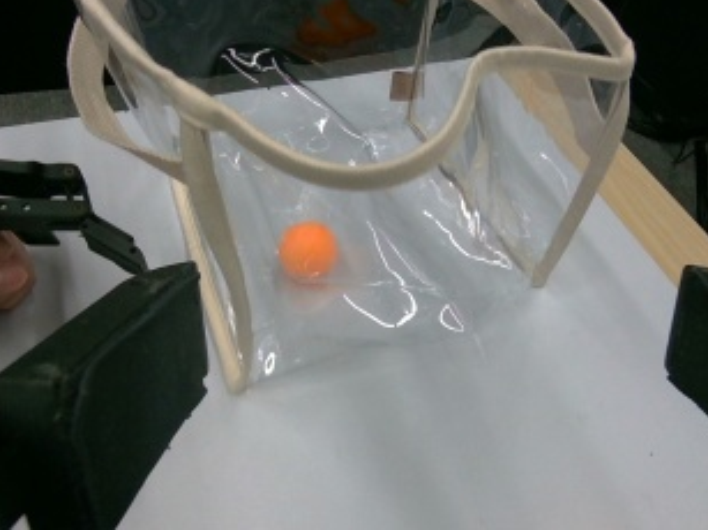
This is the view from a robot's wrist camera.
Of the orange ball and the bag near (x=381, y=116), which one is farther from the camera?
The bag.
